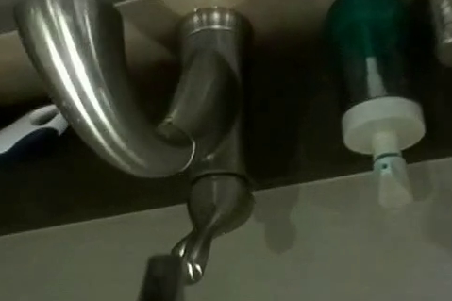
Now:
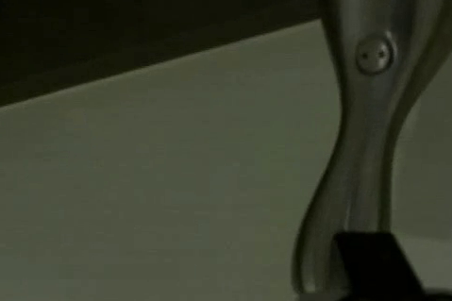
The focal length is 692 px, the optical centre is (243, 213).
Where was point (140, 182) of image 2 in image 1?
[99, 280]
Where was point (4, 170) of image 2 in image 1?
[17, 269]
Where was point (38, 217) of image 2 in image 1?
[36, 298]
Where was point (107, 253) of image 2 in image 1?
out of view
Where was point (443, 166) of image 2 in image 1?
[257, 280]
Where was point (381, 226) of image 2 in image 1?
moved
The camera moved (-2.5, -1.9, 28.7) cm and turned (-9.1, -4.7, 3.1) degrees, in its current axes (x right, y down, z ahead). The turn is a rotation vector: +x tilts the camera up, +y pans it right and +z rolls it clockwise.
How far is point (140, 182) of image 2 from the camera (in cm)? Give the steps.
In image 1: (99, 280)
Lens distortion: small
With the camera's turn undone = (99, 280) rotated by (9.1, 4.7, -3.1) degrees = (159, 176)
Shift in x = 159 - 140 = 19 px
Pixels from centre = 159 - 243 = -84 px
Depth = (focal length * move right - pixels from centre * move ahead) / shift = (692 * (-2.5) - (-84) * 28.7) / 19 = (-1730 - (-2410.8)) / 19 = 680.8 / 19 = 35.8 cm
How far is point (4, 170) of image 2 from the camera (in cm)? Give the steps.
In image 1: (17, 269)
Lens distortion: small
With the camera's turn undone = (17, 269) rotated by (9.1, 4.7, -3.1) degrees = (79, 169)
Shift in x = 79 - 4 = 75 px
Pixels from centre = 79 - 243 = -164 px
Depth = (focal length * move right - pixels from centre * move ahead) / shift = (692 * (-2.5) - (-164) * 28.7) / 75 = (-1730 - (-4706.8)) / 75 = 2976.8 / 75 = 39.7 cm
